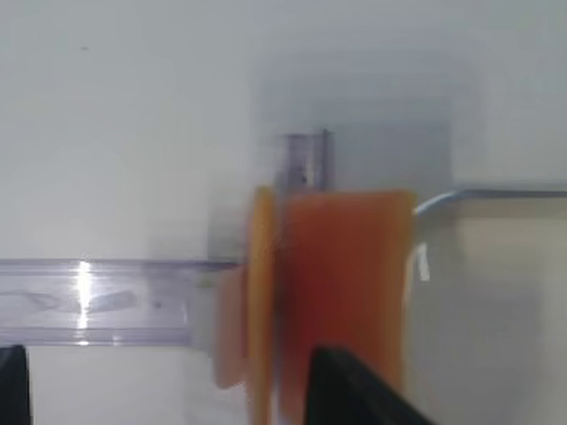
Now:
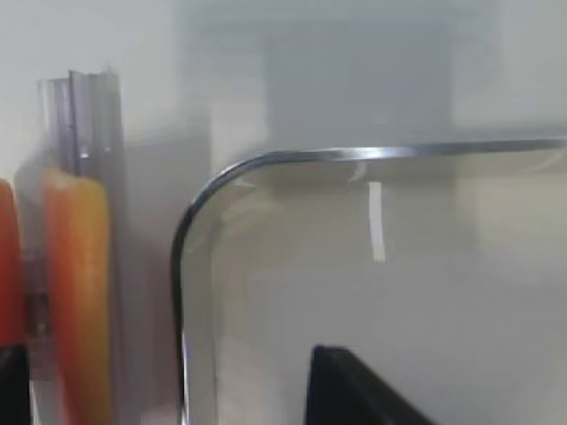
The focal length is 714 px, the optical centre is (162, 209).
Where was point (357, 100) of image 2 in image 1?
[508, 158]
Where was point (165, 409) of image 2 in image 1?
hidden
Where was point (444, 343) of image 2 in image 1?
out of view
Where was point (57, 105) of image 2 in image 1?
[287, 153]
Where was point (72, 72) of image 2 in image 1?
[299, 130]
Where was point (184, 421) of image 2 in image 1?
hidden
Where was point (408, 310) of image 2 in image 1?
[542, 316]
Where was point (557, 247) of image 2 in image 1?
out of view
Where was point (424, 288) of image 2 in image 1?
[554, 300]
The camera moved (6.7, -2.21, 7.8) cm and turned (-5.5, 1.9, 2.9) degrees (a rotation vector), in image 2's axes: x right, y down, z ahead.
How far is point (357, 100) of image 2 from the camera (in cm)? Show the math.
Match in image 1: (508, 158)
Lens distortion: small
Corrected for the turn = (508, 158) rotated by (5.5, -1.9, -2.9) degrees = (479, 73)
Shift in x = 479 − 357 = 122 px
Pixels from centre = 479 − 162 = 317 px
Depth = (focal length × move right − pixels from centre × move ahead) ÷ shift = (714 × 6.7 − 317 × 7.8) ÷ 122 = (4783.8 − 2472.6) ÷ 122 = 2311.2 ÷ 122 = 18.9 cm
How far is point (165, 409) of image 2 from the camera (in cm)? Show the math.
Match in image 1: hidden, so can't triangulate
Estimated depth ≈ 21.2 cm
